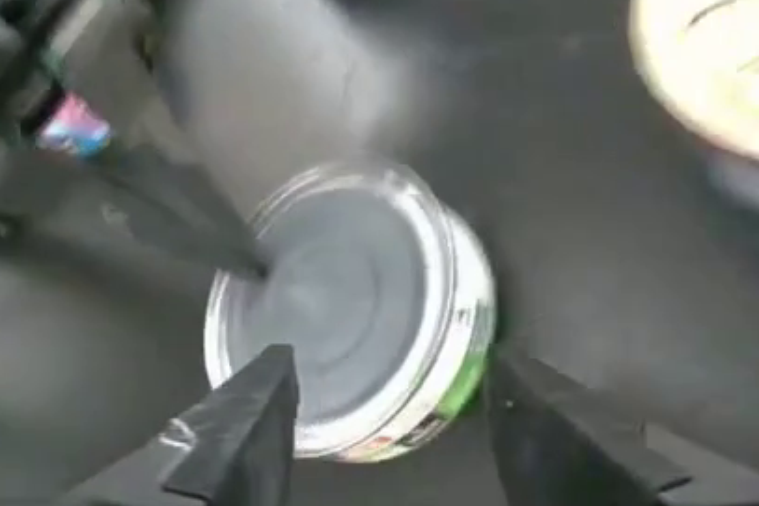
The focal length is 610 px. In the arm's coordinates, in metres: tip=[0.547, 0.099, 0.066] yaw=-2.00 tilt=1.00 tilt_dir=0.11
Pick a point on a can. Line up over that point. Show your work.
Can: pixel (420, 376)
Spot straight below the gripper: (550, 437)
Offset right in the picture ≈ -0.019 m
Offset up in the picture ≈ 0.012 m
Picture right, in the arm's axes = (cos(yaw), sin(yaw)) = (cos(-2.00), sin(-2.00)) = (-0.416, -0.909)
Picture up, in the arm's axes = (-sin(yaw), cos(yaw)) = (0.909, -0.416)
Move = offset right × picture right + offset up × picture up = -0.019 × (-0.416, -0.909) + 0.012 × (0.909, -0.416) = (0.019, 0.012) m
Goal = tip + move = (0.547, 0.099) + (0.019, 0.012) = (0.566, 0.111) m
Distance to move = √(0.019² + 0.012²) = 0.022 m
Lined up before the move (within 0.02 m)? 0.022 ≥ 0.02, so no
